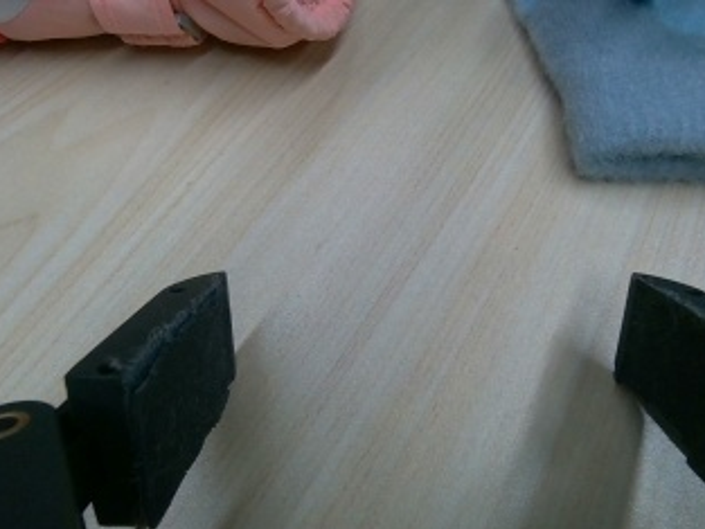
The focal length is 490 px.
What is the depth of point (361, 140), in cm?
13.4
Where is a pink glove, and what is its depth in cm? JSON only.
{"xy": [289, 28], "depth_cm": 13.3}
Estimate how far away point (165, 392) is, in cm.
6.6
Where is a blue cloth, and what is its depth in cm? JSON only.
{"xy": [663, 66], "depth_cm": 13.0}
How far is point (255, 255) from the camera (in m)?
0.117
